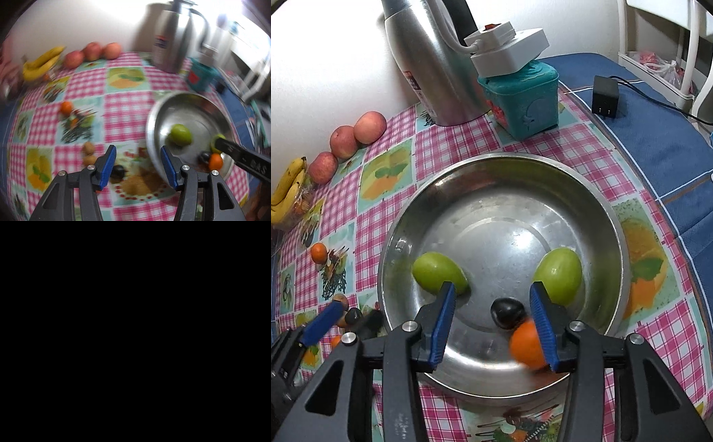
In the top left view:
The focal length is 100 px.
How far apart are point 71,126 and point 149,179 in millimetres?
199

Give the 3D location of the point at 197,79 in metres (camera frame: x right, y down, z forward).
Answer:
(0.180, -0.119, 0.256)

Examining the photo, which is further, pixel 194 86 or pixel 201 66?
pixel 194 86

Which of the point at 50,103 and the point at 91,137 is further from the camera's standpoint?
the point at 50,103

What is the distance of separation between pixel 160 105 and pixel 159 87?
92mm

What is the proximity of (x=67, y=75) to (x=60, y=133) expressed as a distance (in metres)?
0.222

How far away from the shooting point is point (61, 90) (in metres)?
0.249

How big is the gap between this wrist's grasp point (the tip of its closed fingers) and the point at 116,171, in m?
0.061

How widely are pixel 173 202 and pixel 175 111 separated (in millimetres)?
200

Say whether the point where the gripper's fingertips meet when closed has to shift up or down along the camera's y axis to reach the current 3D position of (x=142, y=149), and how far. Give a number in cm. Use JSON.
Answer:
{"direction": "down", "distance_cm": 2.1}

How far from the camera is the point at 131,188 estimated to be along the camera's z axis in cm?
15.5

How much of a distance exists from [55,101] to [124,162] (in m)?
0.255

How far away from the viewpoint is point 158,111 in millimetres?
202

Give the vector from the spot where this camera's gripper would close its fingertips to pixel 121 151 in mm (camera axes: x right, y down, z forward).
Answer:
(-30, 23, 57)

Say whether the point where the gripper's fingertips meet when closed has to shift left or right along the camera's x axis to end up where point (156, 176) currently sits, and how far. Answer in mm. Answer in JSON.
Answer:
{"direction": "right", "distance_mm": 35}

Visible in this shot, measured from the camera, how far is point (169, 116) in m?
0.229

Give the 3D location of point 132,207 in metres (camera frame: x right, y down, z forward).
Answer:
(-0.007, 0.153, 0.136)

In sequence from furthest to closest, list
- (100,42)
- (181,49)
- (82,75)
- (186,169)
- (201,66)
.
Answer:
(100,42), (82,75), (181,49), (201,66), (186,169)

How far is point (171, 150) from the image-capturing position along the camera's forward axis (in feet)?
0.634

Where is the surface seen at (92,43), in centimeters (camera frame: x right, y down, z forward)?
(-17.1, -29.1, 29.1)

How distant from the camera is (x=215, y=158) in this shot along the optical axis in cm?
15.8

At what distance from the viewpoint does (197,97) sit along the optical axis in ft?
0.763

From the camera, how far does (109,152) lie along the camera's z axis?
0.092 metres

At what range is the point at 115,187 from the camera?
6.03 inches

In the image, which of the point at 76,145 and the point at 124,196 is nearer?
the point at 124,196

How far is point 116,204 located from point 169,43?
16.00 inches

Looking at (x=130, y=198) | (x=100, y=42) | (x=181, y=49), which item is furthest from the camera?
(x=100, y=42)
